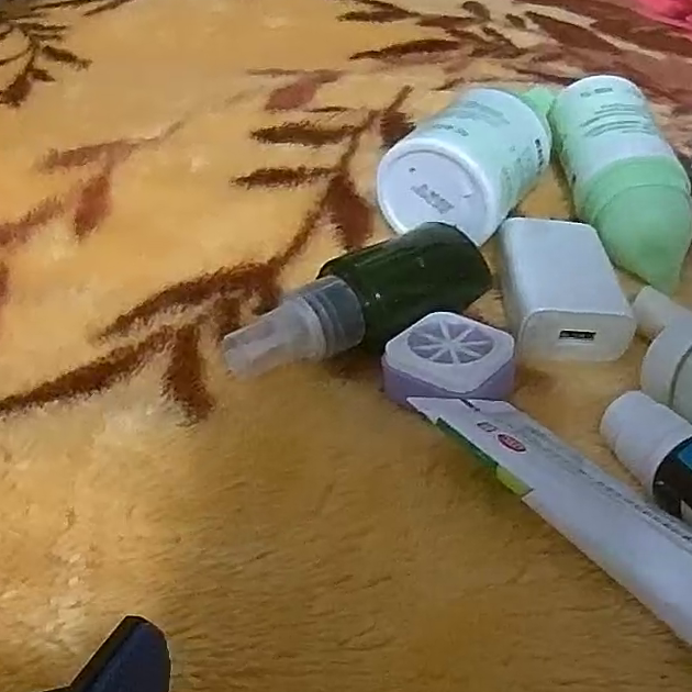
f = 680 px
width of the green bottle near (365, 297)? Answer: around 31 mm
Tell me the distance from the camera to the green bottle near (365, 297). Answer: around 195 mm
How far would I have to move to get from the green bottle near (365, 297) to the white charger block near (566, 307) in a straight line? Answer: around 65 mm
